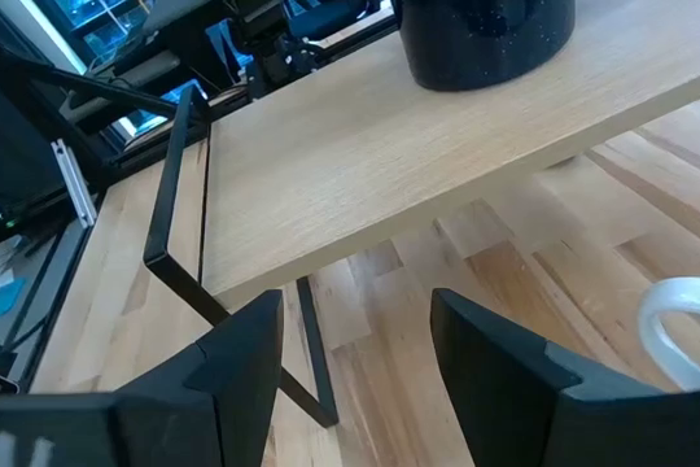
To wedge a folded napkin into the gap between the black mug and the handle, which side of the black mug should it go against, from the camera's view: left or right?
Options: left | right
right
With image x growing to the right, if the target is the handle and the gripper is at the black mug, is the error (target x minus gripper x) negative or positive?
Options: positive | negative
positive
